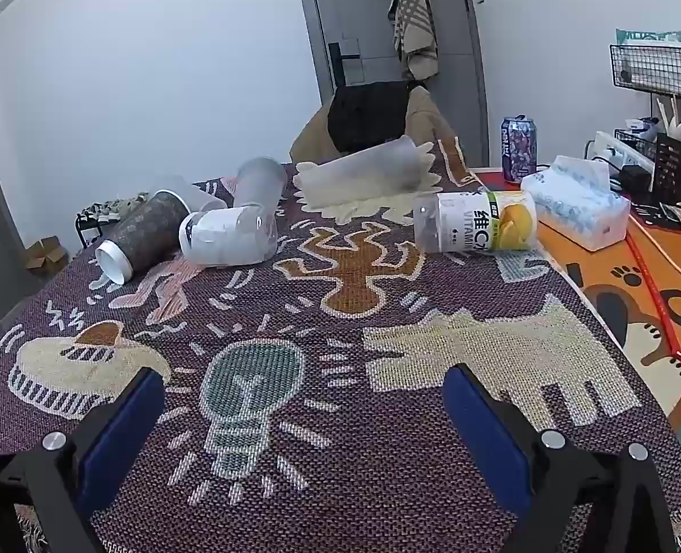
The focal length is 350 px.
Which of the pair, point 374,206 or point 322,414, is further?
point 374,206

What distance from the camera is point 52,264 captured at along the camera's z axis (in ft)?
6.53

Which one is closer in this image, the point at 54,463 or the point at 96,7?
the point at 54,463

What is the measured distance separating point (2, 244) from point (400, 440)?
3056mm

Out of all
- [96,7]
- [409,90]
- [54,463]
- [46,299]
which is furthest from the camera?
[96,7]

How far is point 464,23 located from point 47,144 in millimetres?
2749

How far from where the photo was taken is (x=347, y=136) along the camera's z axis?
1090 millimetres

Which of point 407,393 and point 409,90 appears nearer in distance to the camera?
point 407,393

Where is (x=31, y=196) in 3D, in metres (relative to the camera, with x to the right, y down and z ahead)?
(-2.329, -0.606, 1.861)

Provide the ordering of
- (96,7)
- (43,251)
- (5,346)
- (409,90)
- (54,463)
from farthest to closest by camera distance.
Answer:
(43,251), (96,7), (409,90), (5,346), (54,463)

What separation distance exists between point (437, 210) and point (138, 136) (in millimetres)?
2044

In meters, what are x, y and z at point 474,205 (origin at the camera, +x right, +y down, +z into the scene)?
(0.136, -0.070, 0.331)

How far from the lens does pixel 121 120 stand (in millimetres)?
1668

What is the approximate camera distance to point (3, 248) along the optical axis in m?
1.76

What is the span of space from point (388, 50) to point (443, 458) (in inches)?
73.38

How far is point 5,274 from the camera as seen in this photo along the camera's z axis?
1.80m

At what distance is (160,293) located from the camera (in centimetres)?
37.0

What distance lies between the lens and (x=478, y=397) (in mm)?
92

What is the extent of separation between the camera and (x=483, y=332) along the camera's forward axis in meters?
0.26

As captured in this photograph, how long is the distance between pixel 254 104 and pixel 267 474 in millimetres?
1874

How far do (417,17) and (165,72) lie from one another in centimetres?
137.6

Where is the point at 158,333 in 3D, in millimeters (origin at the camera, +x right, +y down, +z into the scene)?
(-173, 57, 303)

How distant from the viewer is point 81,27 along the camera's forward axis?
1.30 m
